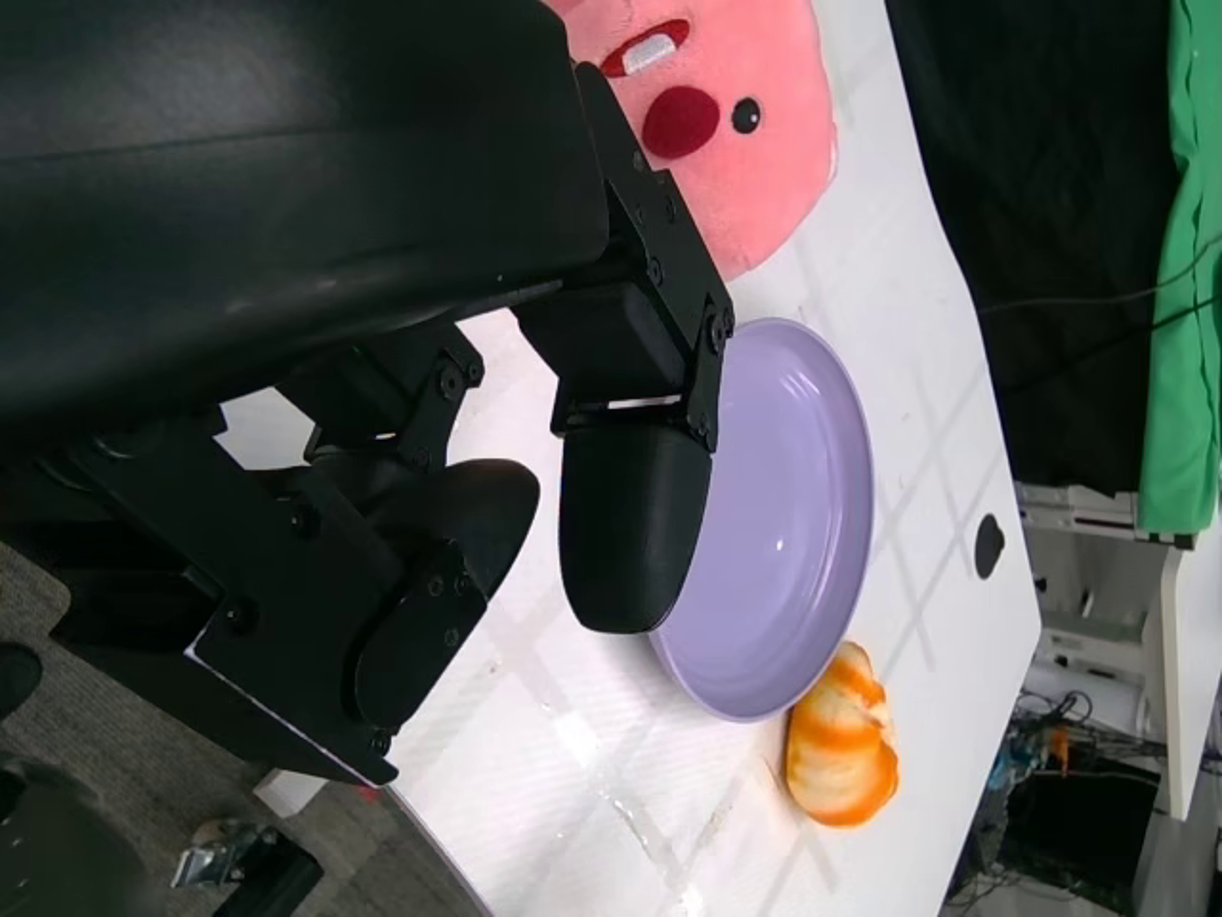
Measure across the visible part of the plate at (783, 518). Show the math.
True span: about 20.5 cm
Edges: (728, 719), (826, 344)
Span in pixels = sqrt((826 - 728)^2 + (719 - 344)^2) = 388 px
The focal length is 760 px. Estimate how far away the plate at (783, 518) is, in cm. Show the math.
Distance = focal length * true span / span in pixels = 760 * 20.5 / 388 = 40.2 cm
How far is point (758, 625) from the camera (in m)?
0.412
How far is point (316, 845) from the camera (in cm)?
93.2
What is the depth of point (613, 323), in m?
0.122
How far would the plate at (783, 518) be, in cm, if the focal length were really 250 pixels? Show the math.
Distance = focal length * true span / span in pixels = 250 * 20.5 / 388 = 13.2 cm
